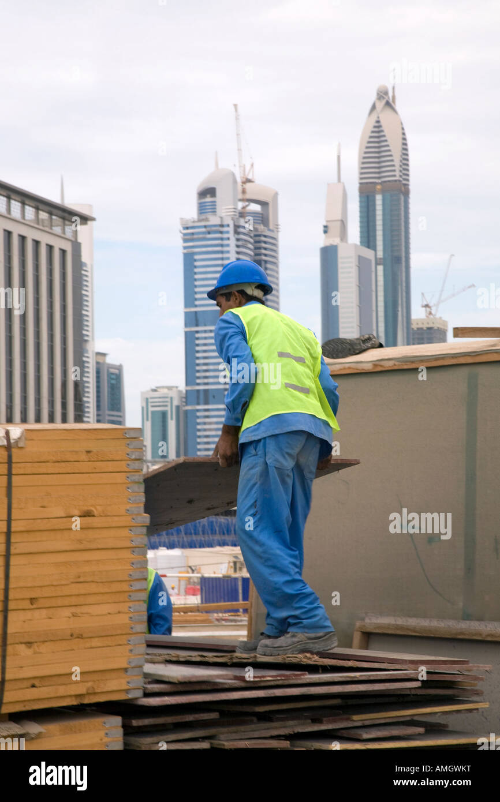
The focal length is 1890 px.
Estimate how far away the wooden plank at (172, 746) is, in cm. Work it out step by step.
Edges: (124, 745), (211, 745)
Actual span ≈ 36.7 cm
Span in pixels = 211 − 124 = 87 px
Distance from the camera = focal length × actual span ÷ span in pixels = 1890 × 36.7 ÷ 87 = 797.3 cm
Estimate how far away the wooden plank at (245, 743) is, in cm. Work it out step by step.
Edges: (210, 744), (290, 744)
Actual span ≈ 34.6 cm
Span in pixels = 290 − 210 = 80 px
Distance from the camera = focal length × actual span ÷ span in pixels = 1890 × 34.6 ÷ 80 = 817.4 cm
